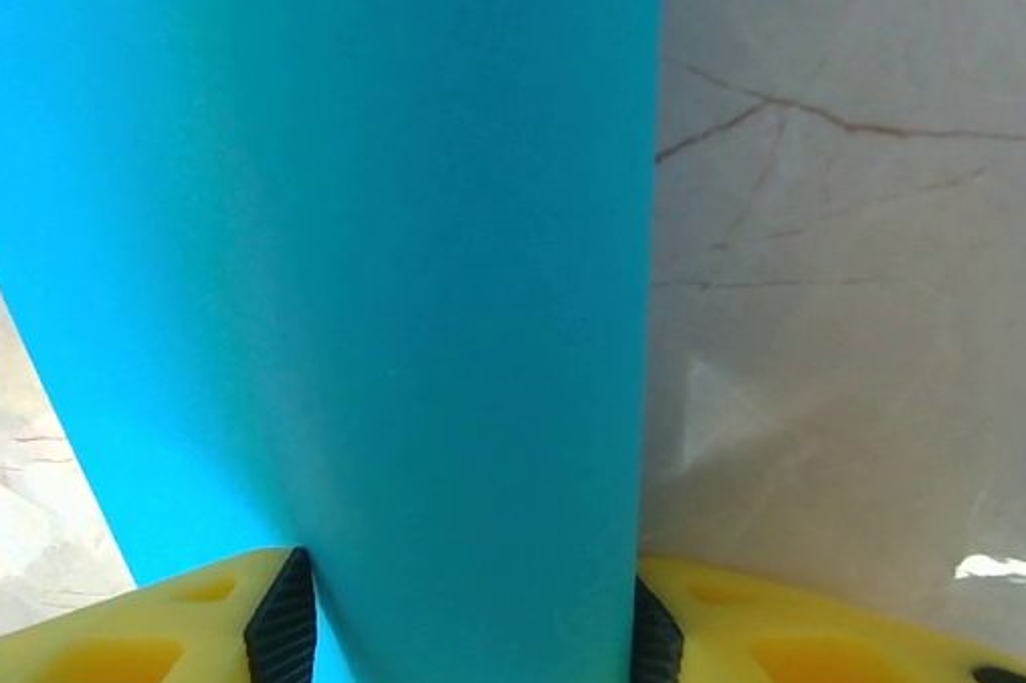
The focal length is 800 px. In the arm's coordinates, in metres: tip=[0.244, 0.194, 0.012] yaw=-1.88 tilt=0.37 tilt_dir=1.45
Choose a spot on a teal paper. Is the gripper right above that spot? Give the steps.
Teal paper: pixel (279, 81)
Going straight down, the gripper lands at: (463, 587)
Error right in the picture ≈ -0.017 m
Error up in the picture ≈ 0.059 m
Picture right, in the arm's axes = (cos(yaw), sin(yaw)) = (cos(-1.88), sin(-1.88)) = (-0.304, -0.953)
Picture up, in the arm's axes = (-sin(yaw), cos(yaw)) = (0.953, -0.304)
Move = error right × picture right + error up × picture up = -0.017 × (-0.304, -0.953) + 0.059 × (0.953, -0.304) = (0.061, -0.002) m
Goal = tip + move = (0.244, 0.194) + (0.061, -0.002) = (0.305, 0.192) m
Length of the move = √(0.061² + (-0.002)²) = 0.061 m
Lined up (within 0.02 m)? 0.061 ≥ 0.02, so no
